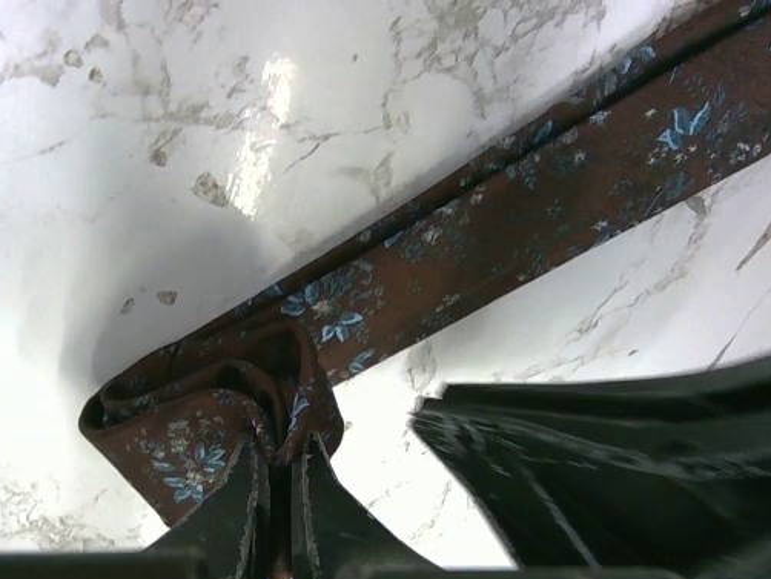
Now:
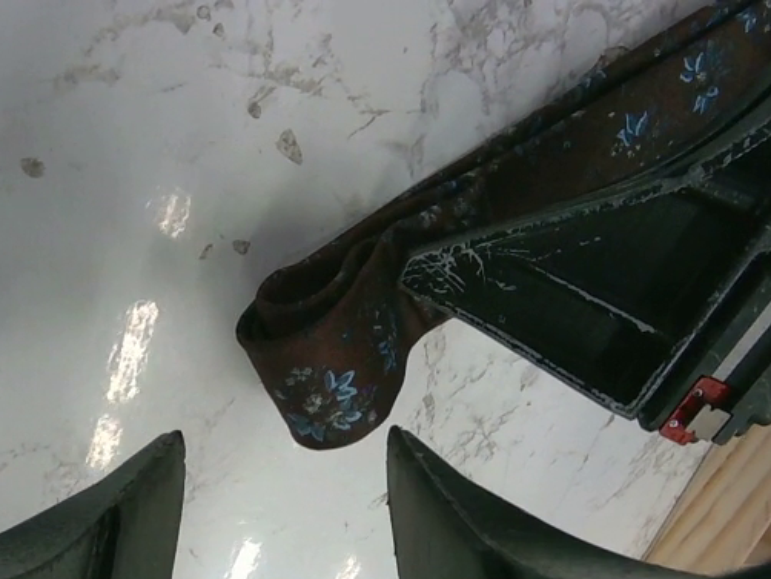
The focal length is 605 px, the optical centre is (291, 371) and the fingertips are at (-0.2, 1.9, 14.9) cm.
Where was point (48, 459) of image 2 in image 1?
[0, 491]
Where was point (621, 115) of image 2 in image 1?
[666, 113]
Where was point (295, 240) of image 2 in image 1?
[233, 285]
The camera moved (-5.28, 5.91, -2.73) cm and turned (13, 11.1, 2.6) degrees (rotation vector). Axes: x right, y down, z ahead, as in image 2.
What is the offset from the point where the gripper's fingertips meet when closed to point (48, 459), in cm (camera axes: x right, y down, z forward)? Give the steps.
Match in image 1: (0, 491)
Lens distortion: small
Without the rotation = (0, 491) rotated by (-13, -11.1, -2.6) degrees = (-185, 690)
Shift in x = -185 − 48 = -233 px
Pixels from centre = -185 − 291 = -476 px
Depth = (focal length × move right − pixels from centre × move ahead) ÷ shift = (605 × (-5.28) − (-476) × (-2.73)) ÷ (-233) = (-3194.4 − 1299.48) ÷ (-233) = -4493.88 ÷ (-233) = 19.3 cm
Right of the camera = (x − centre x) × depth ÷ focal length = (48 − 291) × 19.3 ÷ 605 = -7.8 cm
Down from the camera = (y − centre y) × depth ÷ focal length = (459 − 371) × 19.3 ÷ 605 = 2.8 cm
From the fingertips = (right, down, depth) − fingertips = (-7.8, 2.8, 19.3) − (-0.2, 1.9, 14.9) = (-7.6, 0.9, 4.4) cm
Would the fingertips close on that exact spot? no
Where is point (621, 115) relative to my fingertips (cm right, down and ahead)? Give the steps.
Match in image 1: (666, 113)
Lens distortion: small
Without the rotation = (666, 113) rotated by (-13, -11.1, -2.6) degrees = (494, 267)
Shift in y = 267 − 115 = 152 px
Pixels from centre = 267 − 371 = -104 px
Depth = (focal length × move down − pixels from centre × move ahead) ÷ shift = (605 × 5.91 − (-104) × (-2.73)) ÷ 152 = (3575.55 − 283.92) ÷ 152 = 3291.63 ÷ 152 = 21.7 cm
Right of the camera ≈ 12.0 cm
Down from the camera ≈ -9.3 cm
From the fingertips = (right, down, depth) − fingertips = (12.0, -9.3, 21.7) − (-0.2, 1.9, 14.9) = (12.2, -11.2, 6.8) cm
Would the fingertips close on that exact spot? no
